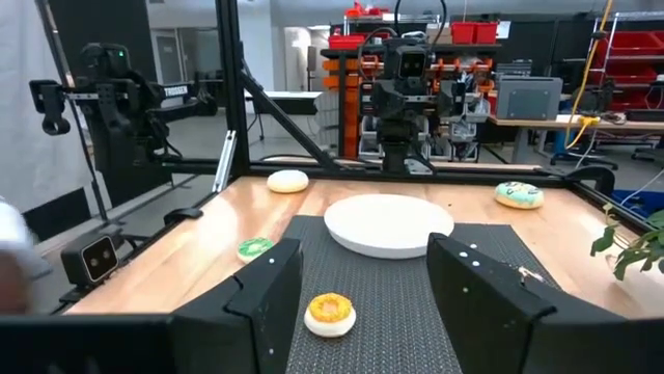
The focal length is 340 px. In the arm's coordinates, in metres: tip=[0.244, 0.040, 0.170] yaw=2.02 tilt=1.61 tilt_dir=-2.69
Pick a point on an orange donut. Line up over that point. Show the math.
Orange donut: at (331, 313)
Where the gripper would land: below the picture
Gap right in the picture: about -0.015 m
Gap up in the picture: about 0.172 m
Picture right, in the arm's axes = (cos(yaw), sin(yaw)) = (cos(2.02), sin(2.02)) = (-0.434, 0.901)
Picture up, in the arm's axes = (-sin(yaw), cos(yaw)) = (-0.901, -0.434)
Move = gap right * picture right + gap up * picture up = -0.015 * (-0.434, 0.901) + 0.172 * (-0.901, -0.434) = (-0.148, -0.088) m
New position = tip + move = (0.244, 0.040) + (-0.148, -0.088) = (0.096, -0.048) m
Length of the move = sqrt((-0.148)^2 + (-0.088)^2) = 0.172 m
Lined up to begin with (within 0.02 m)? 0.172 >= 0.02, so no
